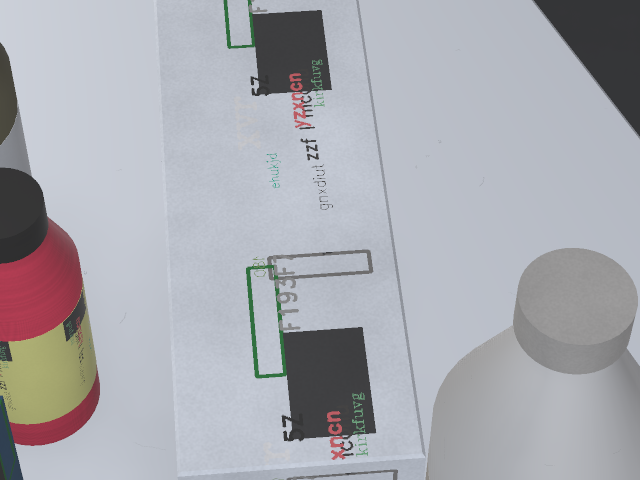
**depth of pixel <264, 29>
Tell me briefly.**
Somewhere near 50.6 cm.

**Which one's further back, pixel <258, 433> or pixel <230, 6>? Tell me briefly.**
Pixel <230, 6> is further away.

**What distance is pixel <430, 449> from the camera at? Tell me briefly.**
The camera is 50.8 cm from pixel <430, 449>.

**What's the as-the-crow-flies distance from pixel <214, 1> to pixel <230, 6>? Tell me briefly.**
Somewhere around 0.5 cm.

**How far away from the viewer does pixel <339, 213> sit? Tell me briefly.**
Looks like 46.6 cm.

